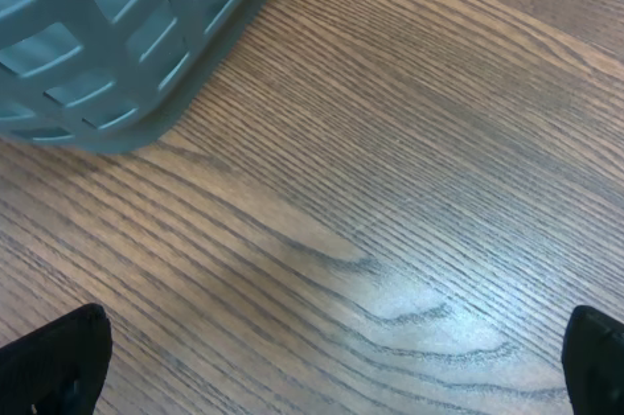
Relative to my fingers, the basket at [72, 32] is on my left.
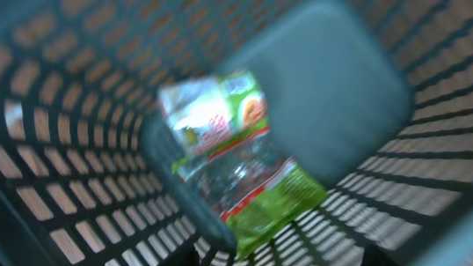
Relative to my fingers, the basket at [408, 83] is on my right.
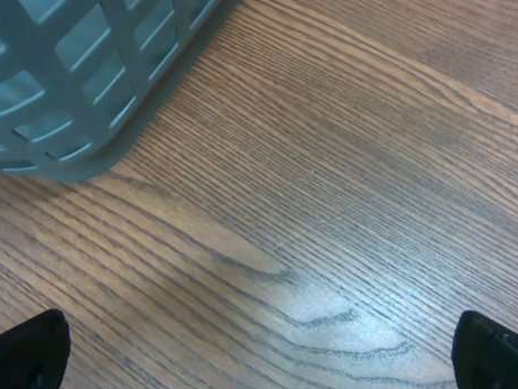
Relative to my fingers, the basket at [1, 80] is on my left.
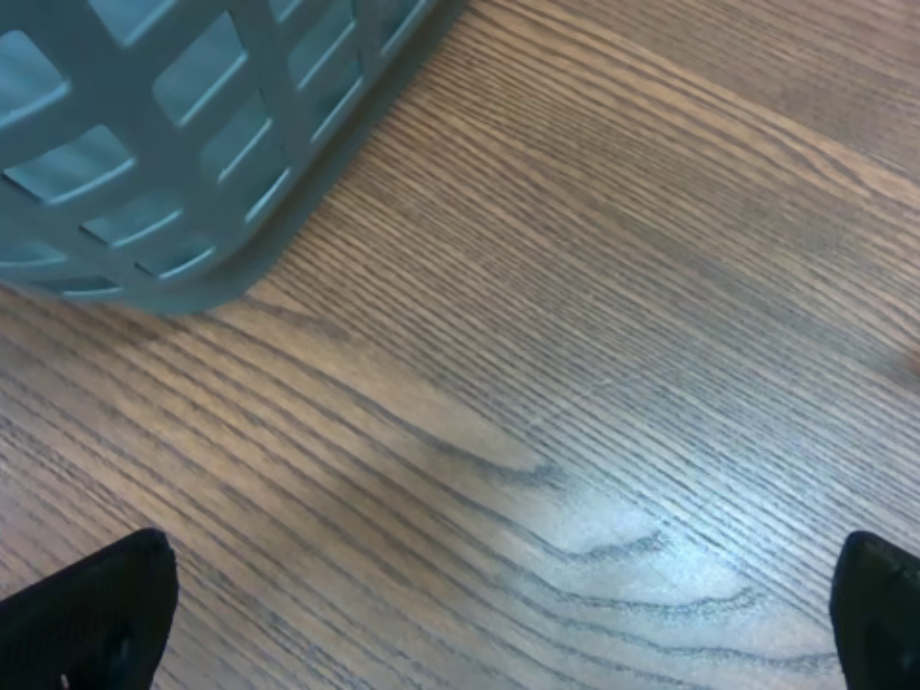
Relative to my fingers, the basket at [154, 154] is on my left.
